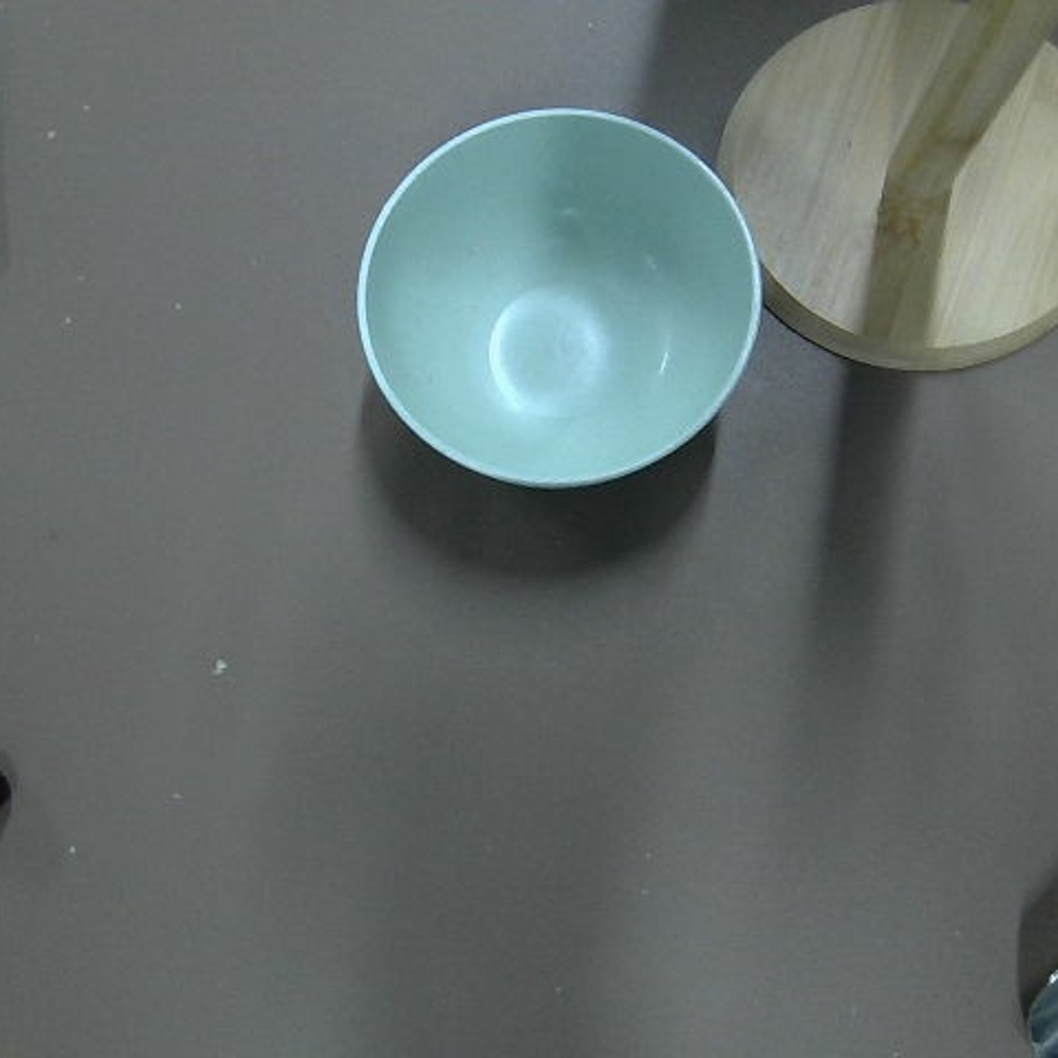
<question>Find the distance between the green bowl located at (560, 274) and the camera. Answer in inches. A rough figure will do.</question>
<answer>About 15 inches.</answer>
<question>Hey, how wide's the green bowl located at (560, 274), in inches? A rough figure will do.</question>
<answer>About 5 inches.</answer>
